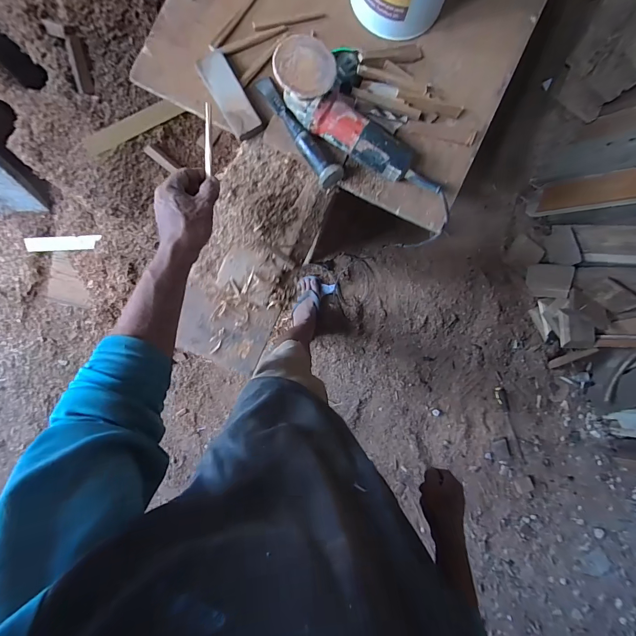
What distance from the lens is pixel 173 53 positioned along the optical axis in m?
0.62

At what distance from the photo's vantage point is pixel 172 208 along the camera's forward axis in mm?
429

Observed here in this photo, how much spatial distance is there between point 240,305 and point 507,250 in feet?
3.95

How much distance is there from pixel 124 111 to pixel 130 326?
34.15 inches

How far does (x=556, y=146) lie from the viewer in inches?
50.53

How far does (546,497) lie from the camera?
1463mm

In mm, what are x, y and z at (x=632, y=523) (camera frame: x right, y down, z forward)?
(1397, 914, 1513)

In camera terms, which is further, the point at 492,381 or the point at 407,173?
the point at 492,381

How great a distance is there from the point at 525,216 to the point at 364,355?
853mm

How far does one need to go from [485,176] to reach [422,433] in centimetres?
105.6

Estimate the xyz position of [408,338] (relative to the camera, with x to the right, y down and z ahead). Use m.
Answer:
(0.362, 0.083, 1.363)

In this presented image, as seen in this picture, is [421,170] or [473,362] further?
[473,362]

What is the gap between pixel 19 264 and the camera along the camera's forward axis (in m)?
1.17

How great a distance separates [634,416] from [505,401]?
0.48 m

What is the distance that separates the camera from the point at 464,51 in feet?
2.14

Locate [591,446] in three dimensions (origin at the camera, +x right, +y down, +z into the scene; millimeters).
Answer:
(1176, 552, 1465)

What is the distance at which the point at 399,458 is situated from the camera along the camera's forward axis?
138.1 cm

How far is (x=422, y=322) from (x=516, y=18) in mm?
926

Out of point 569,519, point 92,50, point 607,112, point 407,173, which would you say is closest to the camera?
point 407,173

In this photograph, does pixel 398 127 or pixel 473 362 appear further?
pixel 473 362

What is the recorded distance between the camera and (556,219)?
51.56 inches

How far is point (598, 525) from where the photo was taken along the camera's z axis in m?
1.50

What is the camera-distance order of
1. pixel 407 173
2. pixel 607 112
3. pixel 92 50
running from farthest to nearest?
pixel 607 112
pixel 92 50
pixel 407 173
